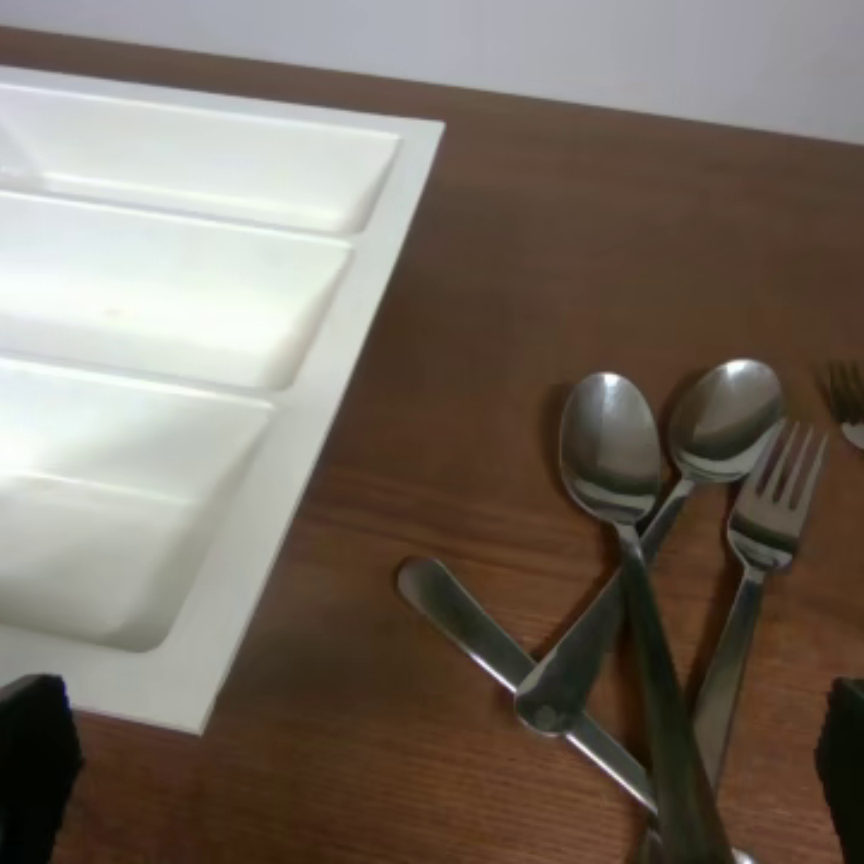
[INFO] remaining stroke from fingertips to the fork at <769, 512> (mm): 190
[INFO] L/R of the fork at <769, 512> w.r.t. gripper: right
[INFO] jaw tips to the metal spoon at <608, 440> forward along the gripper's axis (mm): 204
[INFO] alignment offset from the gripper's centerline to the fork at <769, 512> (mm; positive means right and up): 126, -83
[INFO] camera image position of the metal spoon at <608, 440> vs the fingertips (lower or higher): higher
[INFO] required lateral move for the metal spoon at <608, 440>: right
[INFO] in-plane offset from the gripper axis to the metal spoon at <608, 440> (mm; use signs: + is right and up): 64, -59
